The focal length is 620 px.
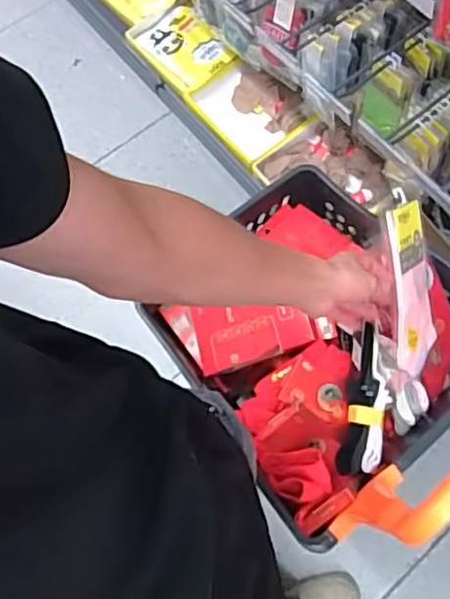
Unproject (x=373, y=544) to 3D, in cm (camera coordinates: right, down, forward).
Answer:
(30.0, 46.6, 130.2)

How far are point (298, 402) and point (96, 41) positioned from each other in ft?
4.68

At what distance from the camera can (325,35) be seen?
995 mm

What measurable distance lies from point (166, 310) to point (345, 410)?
1.130 ft

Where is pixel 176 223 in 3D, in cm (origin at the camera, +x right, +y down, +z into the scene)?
(-3.3, -5.7, 44.2)

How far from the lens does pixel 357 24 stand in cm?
101.0

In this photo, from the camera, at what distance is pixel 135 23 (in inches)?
61.61

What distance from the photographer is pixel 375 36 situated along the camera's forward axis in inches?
40.78

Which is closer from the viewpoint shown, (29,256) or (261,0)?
(29,256)

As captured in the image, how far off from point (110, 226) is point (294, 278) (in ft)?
0.72

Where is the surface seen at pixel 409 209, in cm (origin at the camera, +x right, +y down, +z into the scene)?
(22.8, -11.3, 73.2)

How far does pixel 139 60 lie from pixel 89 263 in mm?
1399

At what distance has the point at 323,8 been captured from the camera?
104.2 centimetres

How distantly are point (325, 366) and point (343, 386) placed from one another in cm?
3.7

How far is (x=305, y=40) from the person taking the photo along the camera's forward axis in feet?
3.31

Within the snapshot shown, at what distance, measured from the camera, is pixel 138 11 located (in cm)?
159.4

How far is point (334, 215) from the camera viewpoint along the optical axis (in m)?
1.04

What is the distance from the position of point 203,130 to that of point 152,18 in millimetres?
350

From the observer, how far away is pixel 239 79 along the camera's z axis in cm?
150.4

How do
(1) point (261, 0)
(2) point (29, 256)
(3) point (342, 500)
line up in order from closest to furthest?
(2) point (29, 256) < (3) point (342, 500) < (1) point (261, 0)

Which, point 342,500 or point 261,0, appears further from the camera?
point 261,0

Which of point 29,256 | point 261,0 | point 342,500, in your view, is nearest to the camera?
point 29,256
